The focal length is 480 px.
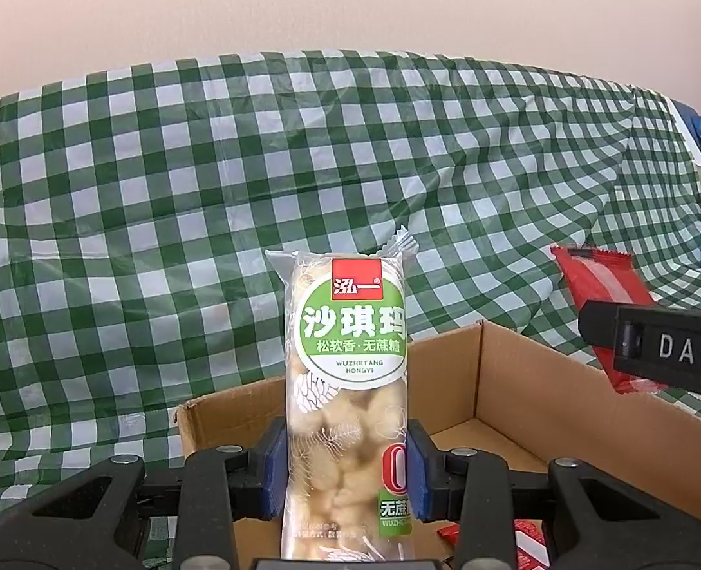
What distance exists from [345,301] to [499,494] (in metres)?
0.08

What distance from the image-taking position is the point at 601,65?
1.05 m

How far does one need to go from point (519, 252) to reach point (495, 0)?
60.6cm

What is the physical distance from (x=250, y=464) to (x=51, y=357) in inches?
18.81

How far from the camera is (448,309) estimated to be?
0.61 m

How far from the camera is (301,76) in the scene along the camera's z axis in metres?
0.62

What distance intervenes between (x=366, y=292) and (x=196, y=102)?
19.87 inches

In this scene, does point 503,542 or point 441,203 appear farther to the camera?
point 441,203

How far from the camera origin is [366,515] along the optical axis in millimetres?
124

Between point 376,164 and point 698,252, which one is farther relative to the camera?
point 698,252

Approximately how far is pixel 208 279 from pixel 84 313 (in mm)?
152

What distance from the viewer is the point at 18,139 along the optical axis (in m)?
0.46

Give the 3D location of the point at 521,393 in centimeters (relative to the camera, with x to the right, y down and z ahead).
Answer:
(14.9, 9.3, 39.0)

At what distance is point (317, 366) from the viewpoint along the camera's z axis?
0.14 metres

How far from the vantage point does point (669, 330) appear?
0.12 metres

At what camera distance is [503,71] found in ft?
2.53

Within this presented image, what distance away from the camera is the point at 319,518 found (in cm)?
12.4

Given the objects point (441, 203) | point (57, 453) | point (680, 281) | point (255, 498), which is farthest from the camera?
point (680, 281)

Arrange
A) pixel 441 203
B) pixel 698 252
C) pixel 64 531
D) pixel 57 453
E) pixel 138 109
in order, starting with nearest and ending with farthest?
pixel 64 531
pixel 57 453
pixel 138 109
pixel 441 203
pixel 698 252

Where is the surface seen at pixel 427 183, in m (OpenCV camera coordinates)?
(0.110, -0.145, 0.668)

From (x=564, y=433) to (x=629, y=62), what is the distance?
126.9 cm

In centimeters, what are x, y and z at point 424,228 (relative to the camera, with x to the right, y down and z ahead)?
(10.4, -7.9, 66.8)

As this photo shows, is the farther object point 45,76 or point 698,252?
point 698,252
